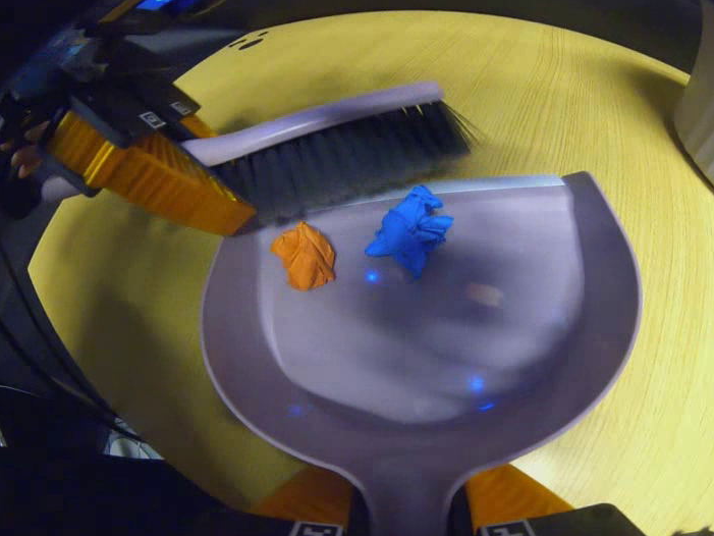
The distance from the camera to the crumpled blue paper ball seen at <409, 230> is 15.7 cm.
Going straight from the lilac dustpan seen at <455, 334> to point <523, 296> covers 3.8 cm.
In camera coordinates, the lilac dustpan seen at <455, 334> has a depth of 13.7 cm.
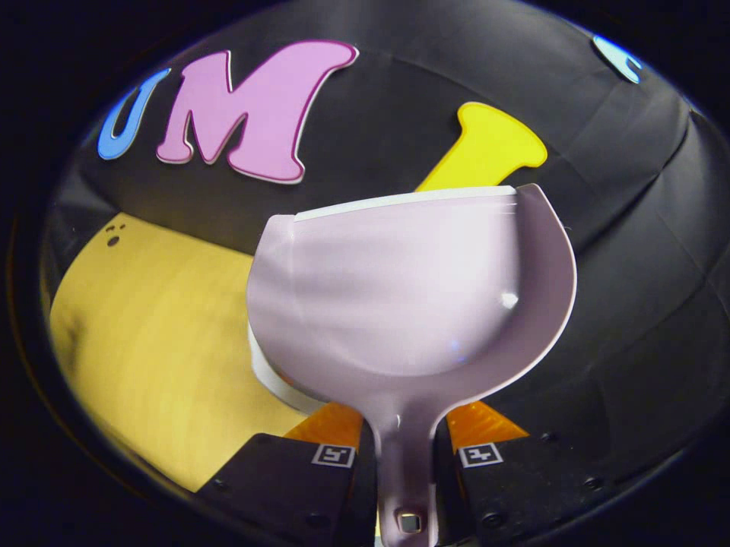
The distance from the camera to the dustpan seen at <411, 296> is 14.5 cm.
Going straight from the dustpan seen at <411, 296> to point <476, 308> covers 4.0 cm.
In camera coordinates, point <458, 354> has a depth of 12.2 cm.
